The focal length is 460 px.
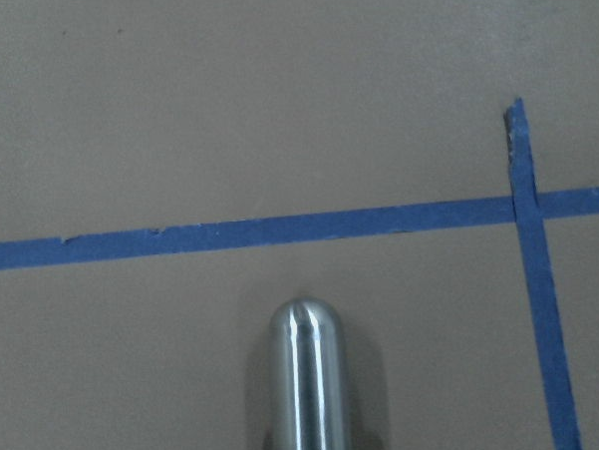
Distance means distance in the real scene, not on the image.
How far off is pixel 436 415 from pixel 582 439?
5.2 centimetres

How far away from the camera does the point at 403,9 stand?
0.593 feet

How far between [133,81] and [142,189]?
41 mm

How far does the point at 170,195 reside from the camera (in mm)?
168

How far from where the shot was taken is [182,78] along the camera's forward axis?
17.4 centimetres

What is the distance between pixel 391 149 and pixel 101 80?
0.111 metres

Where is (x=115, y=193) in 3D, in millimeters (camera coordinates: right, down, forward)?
(-67, -12, 167)

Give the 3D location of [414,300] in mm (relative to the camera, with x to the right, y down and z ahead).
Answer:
(41, 27, 165)

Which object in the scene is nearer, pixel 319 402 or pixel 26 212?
pixel 319 402

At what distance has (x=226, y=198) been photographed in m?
0.168

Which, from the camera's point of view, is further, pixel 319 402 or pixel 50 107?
pixel 50 107

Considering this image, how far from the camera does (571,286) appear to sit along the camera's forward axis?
168mm

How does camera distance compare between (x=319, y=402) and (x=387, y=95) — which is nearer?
(x=319, y=402)

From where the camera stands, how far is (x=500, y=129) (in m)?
0.175

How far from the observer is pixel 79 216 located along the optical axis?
16.6 centimetres

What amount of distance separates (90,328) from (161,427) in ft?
0.139

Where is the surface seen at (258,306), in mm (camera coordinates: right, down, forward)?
(-14, 29, 163)

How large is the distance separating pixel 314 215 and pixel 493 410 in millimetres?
92

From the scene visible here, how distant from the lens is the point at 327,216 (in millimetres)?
168

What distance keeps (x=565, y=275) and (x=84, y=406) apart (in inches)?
6.92

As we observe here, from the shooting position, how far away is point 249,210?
0.552 feet
